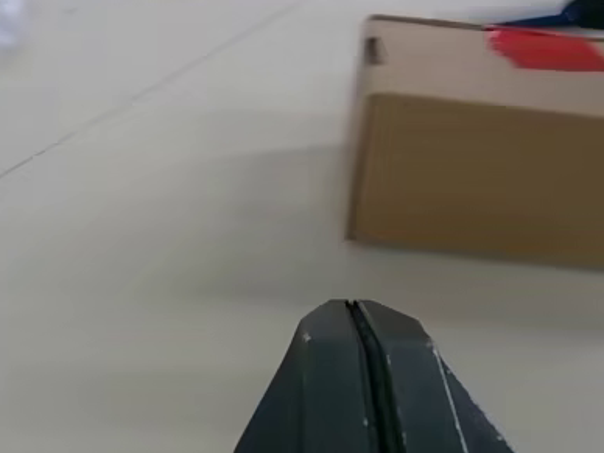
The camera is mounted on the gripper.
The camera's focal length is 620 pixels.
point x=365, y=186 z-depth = 23 centimeters
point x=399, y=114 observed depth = 22 centimeters
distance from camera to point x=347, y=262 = 24 centimeters
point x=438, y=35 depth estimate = 28 centimeters
